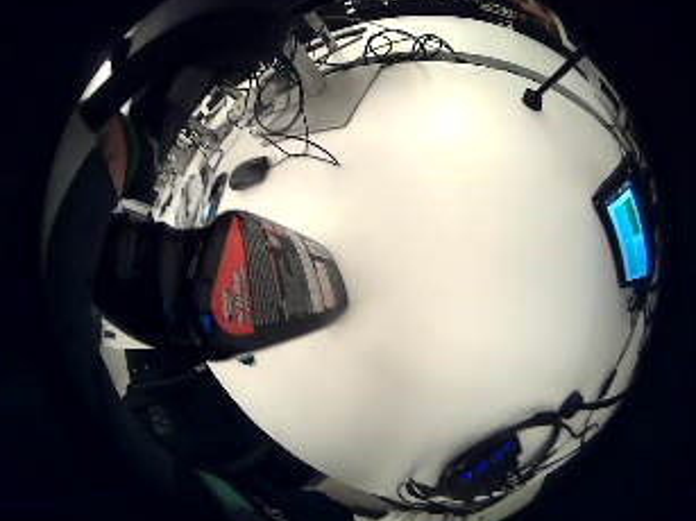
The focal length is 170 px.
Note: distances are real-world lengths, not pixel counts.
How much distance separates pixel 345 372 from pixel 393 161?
0.820ft

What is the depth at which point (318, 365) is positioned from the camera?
0.586 ft

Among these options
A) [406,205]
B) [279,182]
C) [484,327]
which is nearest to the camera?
[484,327]

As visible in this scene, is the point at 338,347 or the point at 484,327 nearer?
the point at 484,327

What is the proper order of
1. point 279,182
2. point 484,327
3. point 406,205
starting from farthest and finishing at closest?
point 279,182
point 406,205
point 484,327

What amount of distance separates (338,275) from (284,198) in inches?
6.06

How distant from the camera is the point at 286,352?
197 mm

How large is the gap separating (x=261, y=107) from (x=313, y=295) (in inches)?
19.90

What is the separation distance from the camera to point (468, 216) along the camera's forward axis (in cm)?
14.5

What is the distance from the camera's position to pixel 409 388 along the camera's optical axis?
13.9 cm

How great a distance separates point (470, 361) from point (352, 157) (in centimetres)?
27.2

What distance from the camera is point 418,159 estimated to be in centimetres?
17.4

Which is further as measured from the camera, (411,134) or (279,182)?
(279,182)

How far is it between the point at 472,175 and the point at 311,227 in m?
0.201

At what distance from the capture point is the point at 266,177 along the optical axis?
0.273 m

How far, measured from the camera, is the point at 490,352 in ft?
0.373

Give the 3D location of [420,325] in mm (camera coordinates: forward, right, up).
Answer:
(147, 67, -61)

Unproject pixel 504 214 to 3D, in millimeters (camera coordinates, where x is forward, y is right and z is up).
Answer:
(128, 157, 44)

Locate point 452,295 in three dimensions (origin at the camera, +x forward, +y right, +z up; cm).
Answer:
(14.0, 9.5, -3.3)

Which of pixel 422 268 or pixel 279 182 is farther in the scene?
pixel 279 182

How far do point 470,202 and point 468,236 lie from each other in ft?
0.124

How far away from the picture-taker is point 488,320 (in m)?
0.121

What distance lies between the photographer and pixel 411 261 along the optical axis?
6.33 inches
